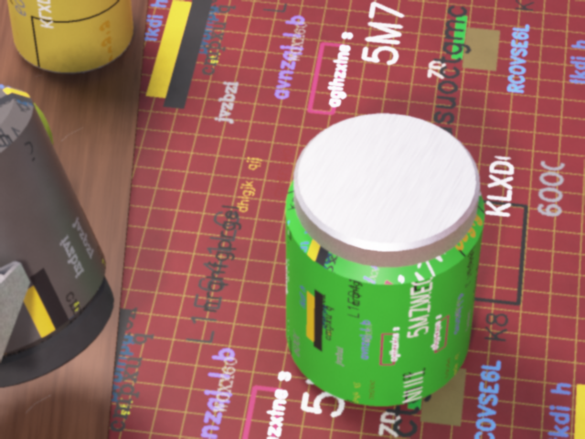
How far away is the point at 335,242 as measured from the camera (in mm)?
747

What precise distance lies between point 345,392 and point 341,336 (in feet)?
0.135

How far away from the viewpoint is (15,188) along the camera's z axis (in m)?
0.708

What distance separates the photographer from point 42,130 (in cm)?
73.0

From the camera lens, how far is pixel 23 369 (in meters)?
0.741

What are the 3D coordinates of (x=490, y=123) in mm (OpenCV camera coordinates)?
(105, -51, 946)

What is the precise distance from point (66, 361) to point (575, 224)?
288 millimetres

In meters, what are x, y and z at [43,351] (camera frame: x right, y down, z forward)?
(-0.104, 0.055, 0.739)

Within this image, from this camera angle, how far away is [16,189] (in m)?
0.709

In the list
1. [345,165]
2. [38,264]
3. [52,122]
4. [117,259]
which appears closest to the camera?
[38,264]

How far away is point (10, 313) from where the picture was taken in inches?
27.49

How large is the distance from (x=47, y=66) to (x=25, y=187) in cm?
26.0

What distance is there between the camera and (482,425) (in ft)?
2.680

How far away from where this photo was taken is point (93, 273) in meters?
0.749

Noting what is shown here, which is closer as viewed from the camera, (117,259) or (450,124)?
(117,259)

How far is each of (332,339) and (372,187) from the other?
7.5 cm

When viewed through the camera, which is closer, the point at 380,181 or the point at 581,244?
the point at 380,181
